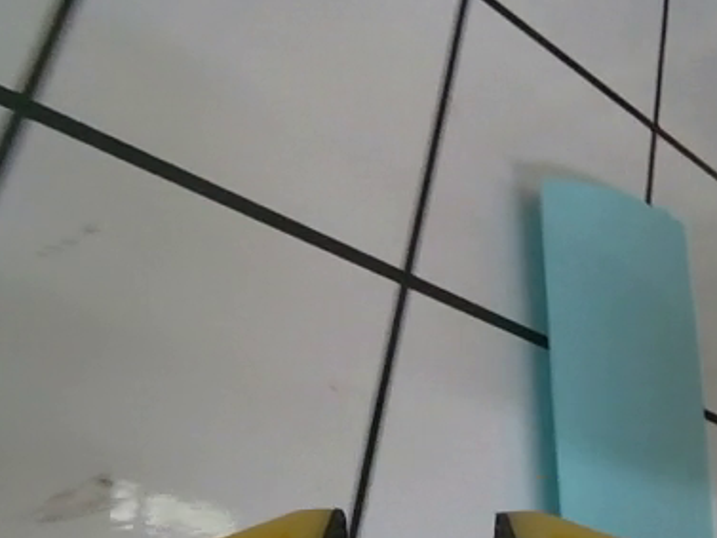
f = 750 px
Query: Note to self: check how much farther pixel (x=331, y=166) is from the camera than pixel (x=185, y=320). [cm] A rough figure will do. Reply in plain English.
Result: Close to 3 cm.
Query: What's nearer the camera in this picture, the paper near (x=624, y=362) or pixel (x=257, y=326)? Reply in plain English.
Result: Pixel (x=257, y=326), it seems.
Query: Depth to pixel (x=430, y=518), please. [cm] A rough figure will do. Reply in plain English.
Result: Roughly 19 cm.
